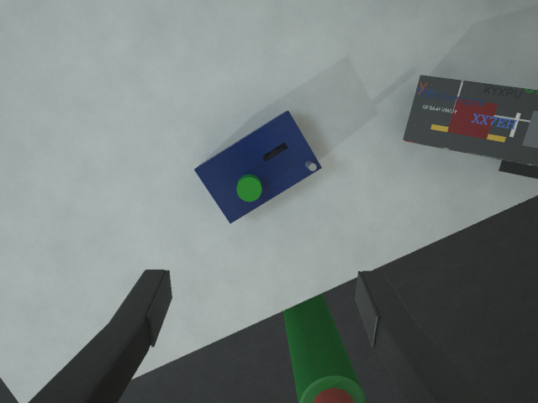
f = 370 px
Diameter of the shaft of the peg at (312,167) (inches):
0.3
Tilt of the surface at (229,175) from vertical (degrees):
90
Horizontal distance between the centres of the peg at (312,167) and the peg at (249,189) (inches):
2.7
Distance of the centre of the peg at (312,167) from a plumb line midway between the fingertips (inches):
2.3
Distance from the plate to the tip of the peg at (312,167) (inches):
1.1
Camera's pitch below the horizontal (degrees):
78
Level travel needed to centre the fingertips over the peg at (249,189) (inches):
0.8
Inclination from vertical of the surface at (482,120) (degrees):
63
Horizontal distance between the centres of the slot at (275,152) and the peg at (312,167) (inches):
1.5
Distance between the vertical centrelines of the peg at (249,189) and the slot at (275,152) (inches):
1.8
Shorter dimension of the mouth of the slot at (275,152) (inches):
0.3
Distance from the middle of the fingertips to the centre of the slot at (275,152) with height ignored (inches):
1.1
